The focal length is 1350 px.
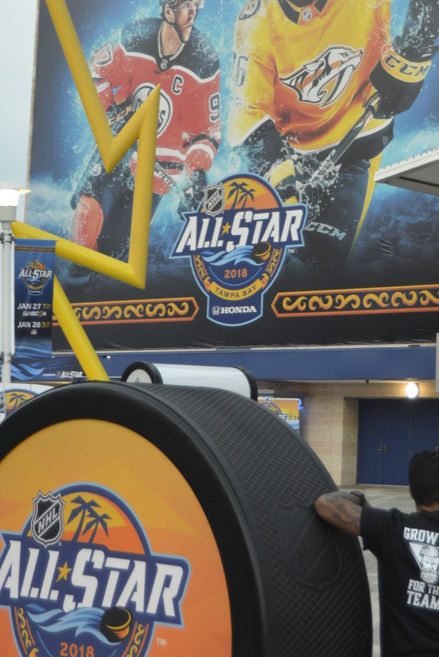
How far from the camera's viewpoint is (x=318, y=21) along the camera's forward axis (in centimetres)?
3807

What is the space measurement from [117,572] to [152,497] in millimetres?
336

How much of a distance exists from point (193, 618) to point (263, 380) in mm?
33939

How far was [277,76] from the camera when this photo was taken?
38875 mm

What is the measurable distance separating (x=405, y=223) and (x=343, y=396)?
5641 millimetres

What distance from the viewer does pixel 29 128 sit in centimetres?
4775

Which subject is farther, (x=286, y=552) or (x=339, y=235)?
(x=339, y=235)

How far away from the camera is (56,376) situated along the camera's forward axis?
43556 millimetres

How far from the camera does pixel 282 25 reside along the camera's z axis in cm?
3892

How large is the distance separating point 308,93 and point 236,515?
34.1 metres

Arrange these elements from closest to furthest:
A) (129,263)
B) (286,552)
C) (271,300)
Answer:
(286,552)
(129,263)
(271,300)

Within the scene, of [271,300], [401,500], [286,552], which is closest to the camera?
[286,552]

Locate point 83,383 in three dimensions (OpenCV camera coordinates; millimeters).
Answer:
(-560, 222, 5682)

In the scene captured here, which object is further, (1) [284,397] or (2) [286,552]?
(1) [284,397]

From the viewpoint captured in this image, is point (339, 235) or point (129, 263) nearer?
point (129, 263)

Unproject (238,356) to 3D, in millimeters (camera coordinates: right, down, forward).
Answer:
(563, 783, 39050)

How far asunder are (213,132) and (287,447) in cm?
3565

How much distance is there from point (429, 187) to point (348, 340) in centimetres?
510

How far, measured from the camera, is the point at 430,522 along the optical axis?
5.13 m

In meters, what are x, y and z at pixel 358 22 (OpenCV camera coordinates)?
(3.89, -8.60, 37.21)

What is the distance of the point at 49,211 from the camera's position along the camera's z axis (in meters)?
45.3

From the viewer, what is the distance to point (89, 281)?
44416mm

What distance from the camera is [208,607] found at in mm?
5081
